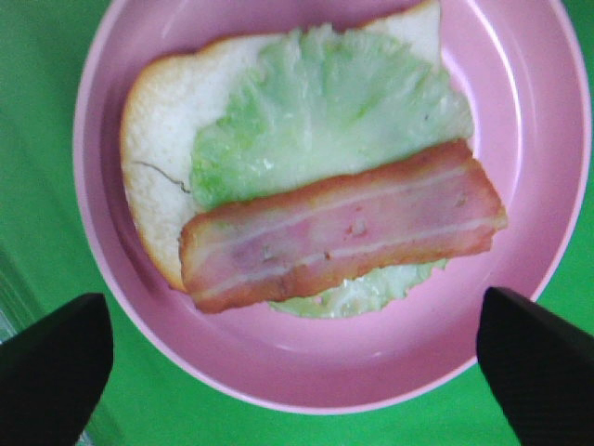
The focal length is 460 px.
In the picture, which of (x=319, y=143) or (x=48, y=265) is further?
(x=48, y=265)

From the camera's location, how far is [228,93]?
0.176 meters

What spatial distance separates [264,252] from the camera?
187 millimetres

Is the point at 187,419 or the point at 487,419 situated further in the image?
the point at 487,419

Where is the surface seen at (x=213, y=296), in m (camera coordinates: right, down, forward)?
(-0.034, 0.038, 0.187)

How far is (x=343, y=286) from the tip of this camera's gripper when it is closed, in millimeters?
84

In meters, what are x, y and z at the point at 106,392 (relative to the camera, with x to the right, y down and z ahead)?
(-0.092, 0.092, 0.225)

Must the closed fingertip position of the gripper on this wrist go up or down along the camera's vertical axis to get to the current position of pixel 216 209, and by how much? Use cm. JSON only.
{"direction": "up", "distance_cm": 2.9}

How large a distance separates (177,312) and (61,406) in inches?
3.94

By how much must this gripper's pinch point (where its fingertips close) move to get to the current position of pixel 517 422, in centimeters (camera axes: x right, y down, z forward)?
(5.1, 1.8, -1.6)

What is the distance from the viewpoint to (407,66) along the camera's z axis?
0.598 ft

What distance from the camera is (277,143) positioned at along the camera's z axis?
18.2 cm

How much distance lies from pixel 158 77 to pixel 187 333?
0.105m

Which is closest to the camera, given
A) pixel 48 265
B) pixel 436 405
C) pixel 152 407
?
pixel 48 265

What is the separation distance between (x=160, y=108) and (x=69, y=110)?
1.81 inches

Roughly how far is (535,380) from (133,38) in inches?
6.40

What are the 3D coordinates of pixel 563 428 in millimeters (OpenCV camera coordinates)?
(52, 43, 88)

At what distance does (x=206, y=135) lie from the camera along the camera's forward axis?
178 millimetres

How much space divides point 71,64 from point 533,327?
18.7 centimetres

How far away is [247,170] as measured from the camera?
0.599 feet

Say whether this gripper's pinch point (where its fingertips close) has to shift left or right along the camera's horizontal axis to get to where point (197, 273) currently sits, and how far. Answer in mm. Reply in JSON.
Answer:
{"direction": "left", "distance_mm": 40}

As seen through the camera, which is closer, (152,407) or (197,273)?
(197,273)

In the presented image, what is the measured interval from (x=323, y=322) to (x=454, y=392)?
0.095m

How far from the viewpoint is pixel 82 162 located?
16.7 cm

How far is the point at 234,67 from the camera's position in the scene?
17.5cm

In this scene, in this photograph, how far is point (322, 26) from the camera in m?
0.174

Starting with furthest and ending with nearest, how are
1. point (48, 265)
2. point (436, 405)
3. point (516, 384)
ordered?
point (436, 405) > point (48, 265) > point (516, 384)
